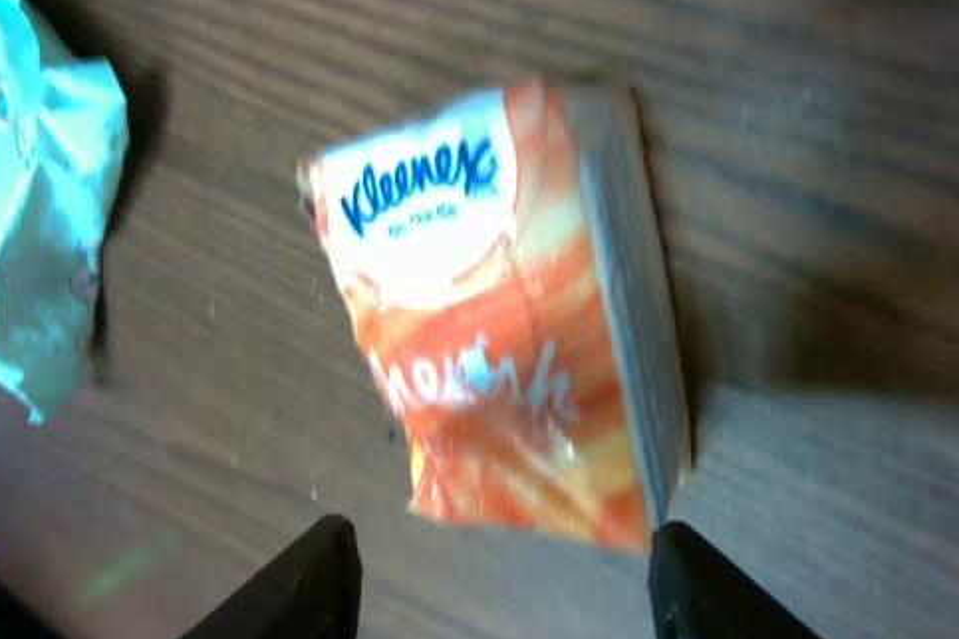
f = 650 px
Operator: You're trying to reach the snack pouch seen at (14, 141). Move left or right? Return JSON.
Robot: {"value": "left"}
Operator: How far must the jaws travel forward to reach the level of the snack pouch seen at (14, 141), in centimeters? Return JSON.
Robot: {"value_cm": 7.8}
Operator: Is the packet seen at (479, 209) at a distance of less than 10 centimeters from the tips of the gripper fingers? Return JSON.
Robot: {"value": true}
